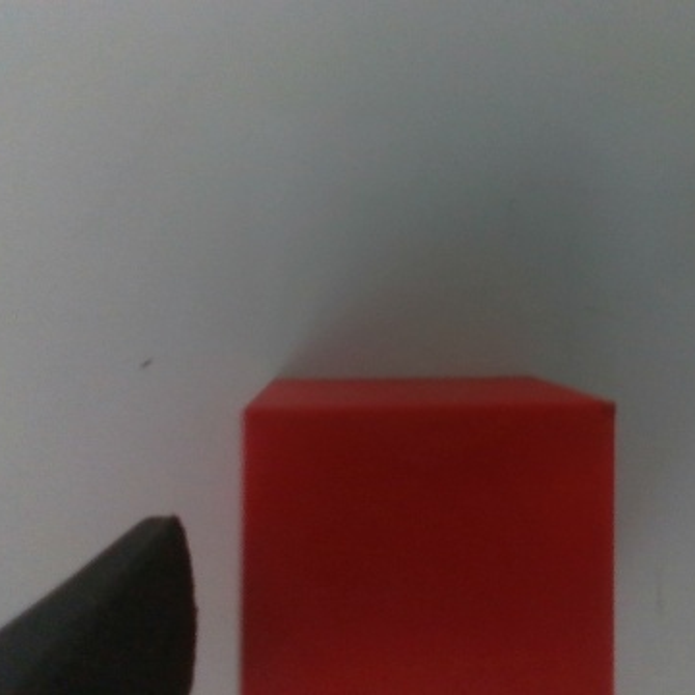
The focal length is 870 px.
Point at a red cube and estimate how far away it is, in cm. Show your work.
Position in the image: (427, 531)
Edges: (242, 535), (612, 535)
Span in the image = 612 - 242 = 370 px
Physical span: about 5.1 cm
Distance = focal length * physical span / span in the image = 870 * 5.1 / 370 = 12.0 cm
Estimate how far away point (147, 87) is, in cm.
16.7
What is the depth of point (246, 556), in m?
0.116
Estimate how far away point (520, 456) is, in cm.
12.2
